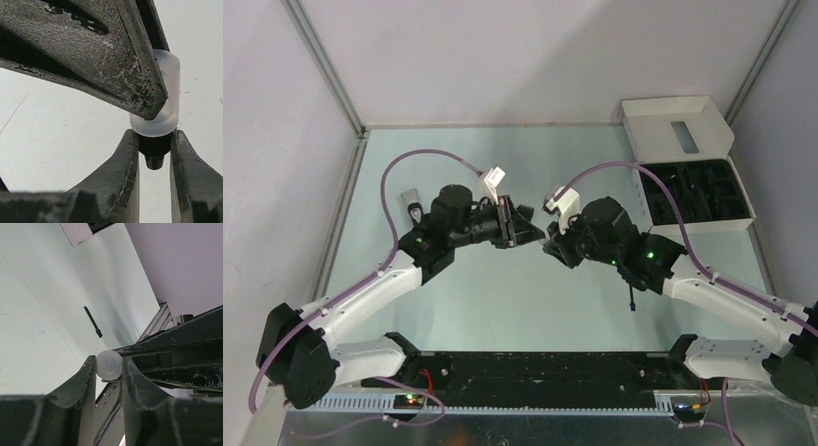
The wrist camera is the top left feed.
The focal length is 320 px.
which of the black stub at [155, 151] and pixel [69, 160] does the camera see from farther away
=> pixel [69, 160]
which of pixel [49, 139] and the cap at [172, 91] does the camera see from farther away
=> pixel [49, 139]
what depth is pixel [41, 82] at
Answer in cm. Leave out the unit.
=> 37.5
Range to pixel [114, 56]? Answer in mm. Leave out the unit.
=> 105
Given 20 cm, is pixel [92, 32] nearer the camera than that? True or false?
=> True
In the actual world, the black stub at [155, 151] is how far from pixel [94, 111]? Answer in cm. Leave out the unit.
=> 23.0
